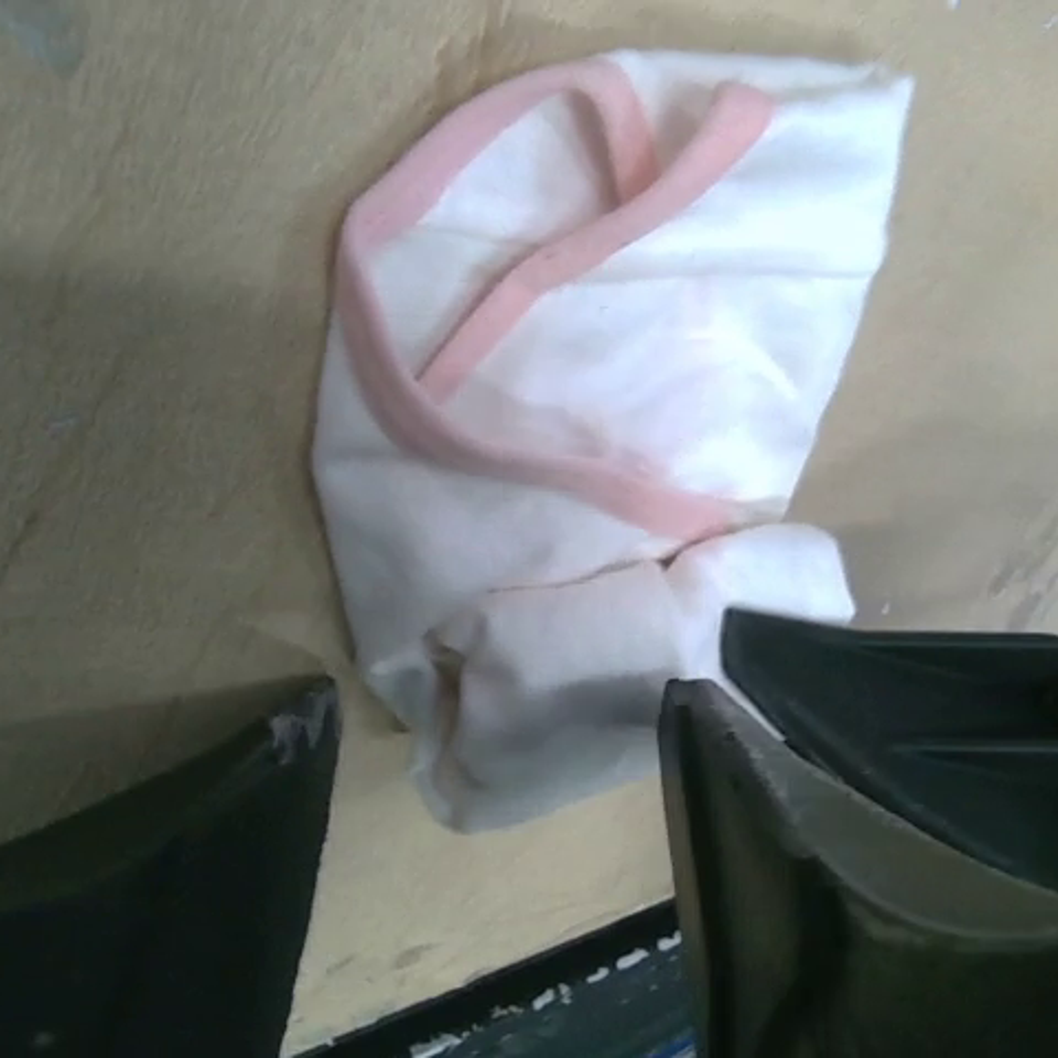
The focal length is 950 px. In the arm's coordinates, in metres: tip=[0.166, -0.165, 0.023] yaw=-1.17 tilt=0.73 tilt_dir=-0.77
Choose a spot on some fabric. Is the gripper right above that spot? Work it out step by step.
Fabric: at (616, 241)
Spot straight below the gripper: (519, 698)
Gap right in the image ~ 0.028 m
Gap up in the image ~ 0.063 m
Image right, in the arm's axes = (cos(yaw), sin(yaw)) = (cos(-1.17), sin(-1.17)) = (0.390, -0.921)
Image up, in the arm's axes = (-sin(yaw), cos(yaw)) = (0.921, 0.390)
Move = gap right * image right + gap up * image up = 0.028 * (0.390, -0.921) + 0.063 * (0.921, 0.390) = (0.069, -0.001) m
Goal = tip + move = (0.166, -0.165) + (0.069, -0.001) = (0.235, -0.166) m
Distance to move = sqrt(0.069**2 + (-0.001)**2) = 0.069 m
Lined up (within 0.02 m)? 0.069 >= 0.02, so no
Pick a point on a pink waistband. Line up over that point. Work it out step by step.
Pink waistband: at (688, 516)
Spot straight below the gripper: (519, 698)
Gap right in the image ~ 0.044 m
Gap up in the image ~ 0.013 m
Image right, in the arm's axes = (cos(yaw), sin(yaw)) = (cos(-1.17), sin(-1.17)) = (0.390, -0.921)
Image up, in the arm's axes = (-sin(yaw), cos(yaw)) = (0.921, 0.390)
Move = gap right * image right + gap up * image up = 0.044 * (0.390, -0.921) + 0.013 * (0.921, 0.390) = (0.029, -0.035) m
Goal = tip + move = (0.166, -0.165) + (0.029, -0.035) = (0.195, -0.200) m
Distance to move = sqrt(0.029**2 + (-0.035)**2) = 0.045 m
Already lined up (within 0.02 m)? 0.045 >= 0.02, so no
